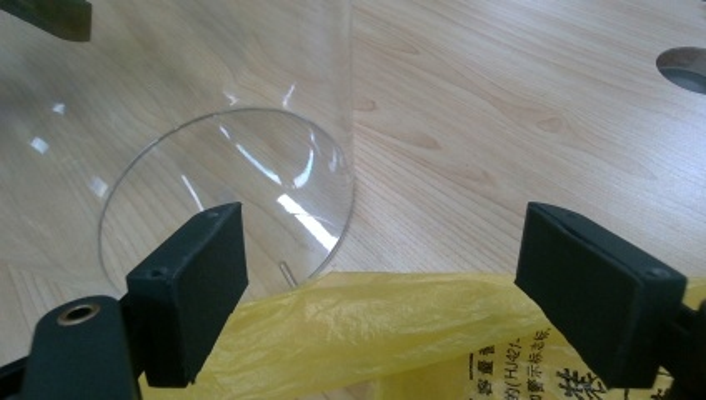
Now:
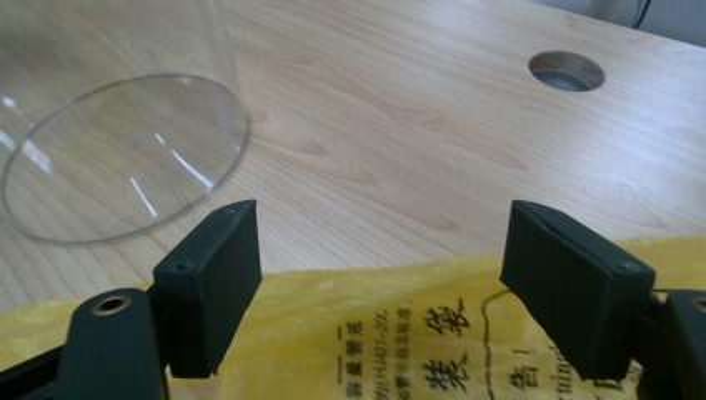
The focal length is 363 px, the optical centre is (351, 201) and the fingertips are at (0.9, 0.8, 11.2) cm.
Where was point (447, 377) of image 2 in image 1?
[582, 388]
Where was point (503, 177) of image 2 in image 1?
[629, 186]
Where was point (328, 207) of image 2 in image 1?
[446, 204]
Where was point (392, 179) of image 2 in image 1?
[509, 179]
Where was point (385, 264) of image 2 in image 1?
[508, 267]
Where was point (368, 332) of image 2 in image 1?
[504, 336]
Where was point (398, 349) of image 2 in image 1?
[532, 354]
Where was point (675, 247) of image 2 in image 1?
out of view
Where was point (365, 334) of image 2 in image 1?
[500, 337]
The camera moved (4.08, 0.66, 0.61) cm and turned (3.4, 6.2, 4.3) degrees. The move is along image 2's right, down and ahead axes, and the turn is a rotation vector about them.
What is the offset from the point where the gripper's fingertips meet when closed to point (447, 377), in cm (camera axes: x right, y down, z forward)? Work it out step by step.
In image 1: (582, 388)
Lens distortion: small
With the camera's turn undone = (582, 388) rotated by (-3.4, -6.2, -4.3) degrees = (549, 387)
Shift in x = 549 - 447 = 102 px
Pixels from centre = 549 - 351 = 198 px
Depth = (focal length * move right - pixels from centre * move ahead) / shift = (363 * 4.08 - 198 * 0.61) / 102 = (1481.04 - 120.78) / 102 = 1360.26 / 102 = 13.3 cm
Right of the camera = (x - centre x) * depth / focal length = (447 - 351) * 13.3 / 363 = 3.5 cm
Down from the camera = (y - centre y) * depth / focal length = (377 - 201) * 13.3 / 363 = 6.4 cm
Offset = (right, down, depth) - fingertips = (3.5, 6.4, 13.3) - (0.9, 0.8, 11.2) = (2.6, 5.6, 2.1) cm
If I closed now, would that point be between the fingertips? no
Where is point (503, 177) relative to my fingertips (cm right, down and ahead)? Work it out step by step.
In image 1: (629, 186)
Lens distortion: small
With the camera's turn undone = (629, 186) rotated by (-3.4, -6.2, -4.3) degrees = (570, 190)
Shift in x = 570 - 503 = 67 px
Pixels from centre = 570 - 351 = 219 px
Depth = (focal length * move right - pixels from centre * move ahead) / shift = (363 * 4.08 - 219 * 0.61) / 67 = (1481.04 - 133.59) / 67 = 1347.45 / 67 = 20.1 cm
Right of the camera = (x - centre x) * depth / focal length = (503 - 351) * 20.1 / 363 = 8.4 cm
Down from the camera = (y - centre y) * depth / focal length = (177 - 201) * 20.1 / 363 = -1.3 cm
Offset = (right, down, depth) - fingertips = (8.4, -1.3, 20.1) - (0.9, 0.8, 11.2) = (7.5, -2.1, 8.9) cm
If I closed now, would that point be between the fingertips? no
